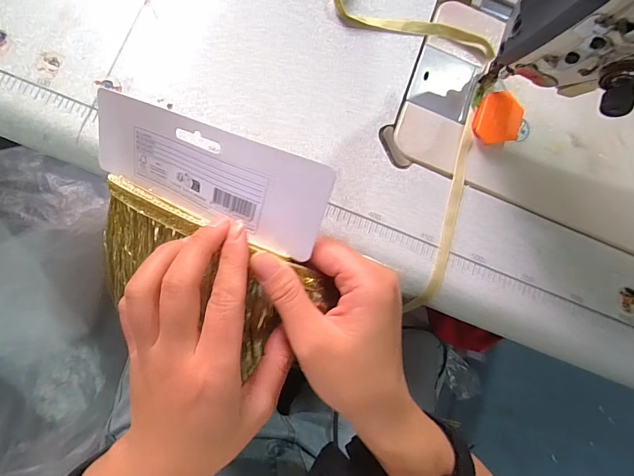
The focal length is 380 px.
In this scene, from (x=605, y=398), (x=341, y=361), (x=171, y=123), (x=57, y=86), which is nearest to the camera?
(x=341, y=361)

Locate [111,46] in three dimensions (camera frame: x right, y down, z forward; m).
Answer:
(-0.179, -0.167, 0.313)

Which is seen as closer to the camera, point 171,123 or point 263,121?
point 171,123

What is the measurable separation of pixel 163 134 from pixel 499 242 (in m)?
0.30

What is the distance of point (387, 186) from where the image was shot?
0.35 metres

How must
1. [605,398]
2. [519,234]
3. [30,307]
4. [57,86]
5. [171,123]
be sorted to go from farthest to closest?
[605,398] > [30,307] > [519,234] > [57,86] > [171,123]

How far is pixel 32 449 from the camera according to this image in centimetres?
47.2

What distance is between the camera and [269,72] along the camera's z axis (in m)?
0.34

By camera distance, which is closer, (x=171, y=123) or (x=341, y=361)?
(x=341, y=361)

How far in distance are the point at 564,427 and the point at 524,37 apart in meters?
1.62

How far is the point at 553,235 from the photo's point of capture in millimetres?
374

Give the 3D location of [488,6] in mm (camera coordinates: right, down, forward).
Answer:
(175, -238, 407)

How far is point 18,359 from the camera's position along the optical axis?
0.47 meters

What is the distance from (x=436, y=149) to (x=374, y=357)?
0.780 feet

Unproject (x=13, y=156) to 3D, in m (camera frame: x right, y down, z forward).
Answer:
(-0.467, -0.125, 0.539)

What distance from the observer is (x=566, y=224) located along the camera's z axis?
0.40 meters

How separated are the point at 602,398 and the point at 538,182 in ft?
4.23

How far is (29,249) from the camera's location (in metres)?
0.49

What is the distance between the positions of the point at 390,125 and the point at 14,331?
539 mm

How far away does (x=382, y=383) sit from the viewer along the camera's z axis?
0.20 m

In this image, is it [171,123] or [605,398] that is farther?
[605,398]

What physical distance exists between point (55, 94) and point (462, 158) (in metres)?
0.36

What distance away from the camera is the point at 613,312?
14.81 inches
